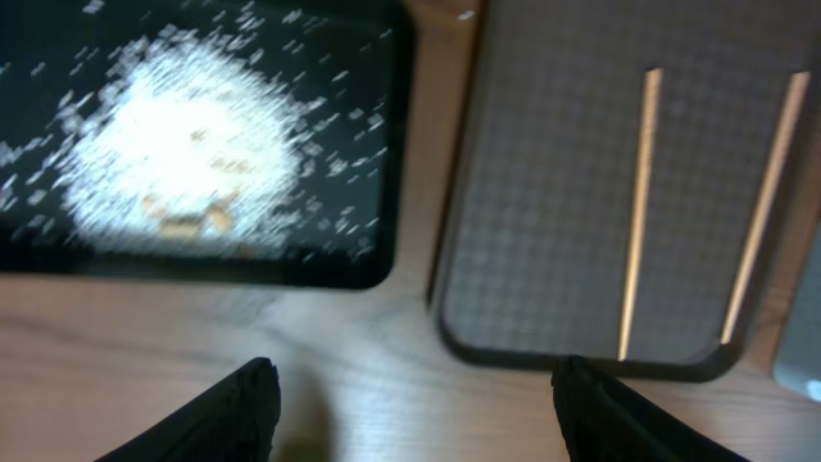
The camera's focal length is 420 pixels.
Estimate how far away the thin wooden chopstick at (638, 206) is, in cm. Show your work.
Actual size ≈ 24.5 cm
Opposite edges: (622, 360), (654, 69)
Apparent size = √((654 - 622)² + (360 - 69)²) = 293 px
Depth = focal length · actual size / apparent size = 420 · 24.5 / 293 = 35.1 cm
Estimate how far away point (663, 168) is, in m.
0.342
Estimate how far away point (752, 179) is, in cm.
36.0
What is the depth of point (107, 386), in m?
0.293
